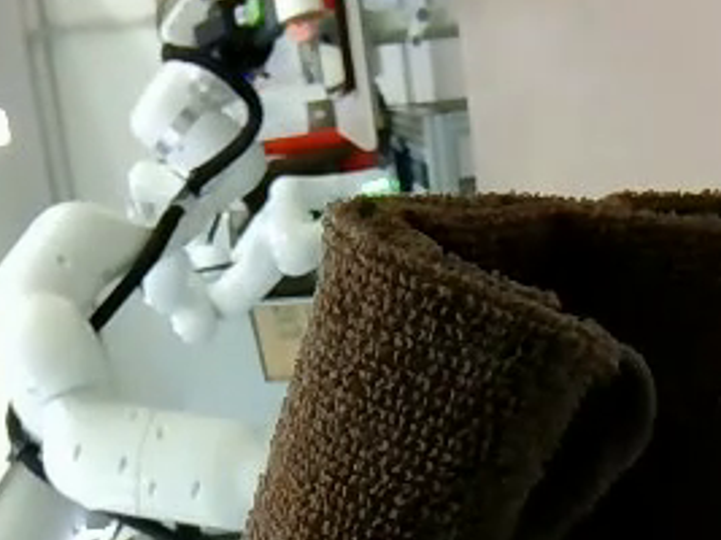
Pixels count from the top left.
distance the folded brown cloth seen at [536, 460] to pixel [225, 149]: 108.8 cm
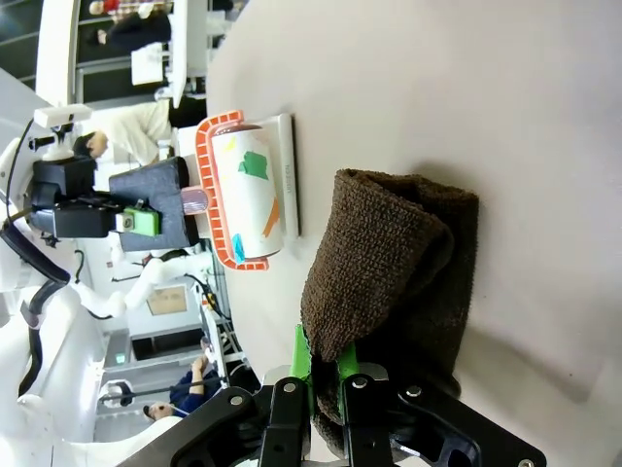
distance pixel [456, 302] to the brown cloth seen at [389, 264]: 4.8 cm
